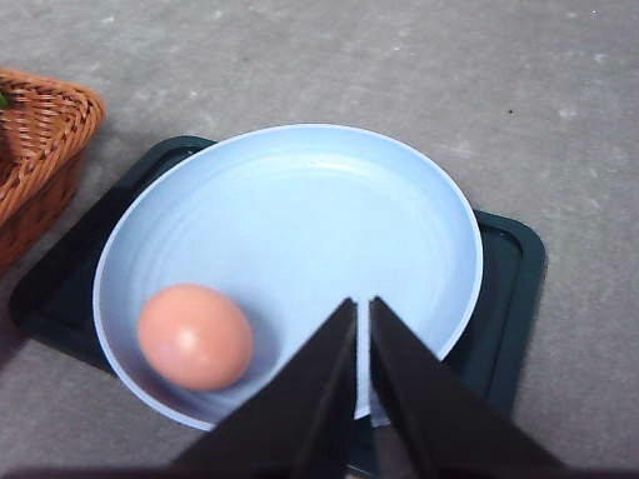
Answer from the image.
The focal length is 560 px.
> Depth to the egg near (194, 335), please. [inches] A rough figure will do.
10 inches.
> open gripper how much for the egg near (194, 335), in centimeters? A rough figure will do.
5 centimeters.
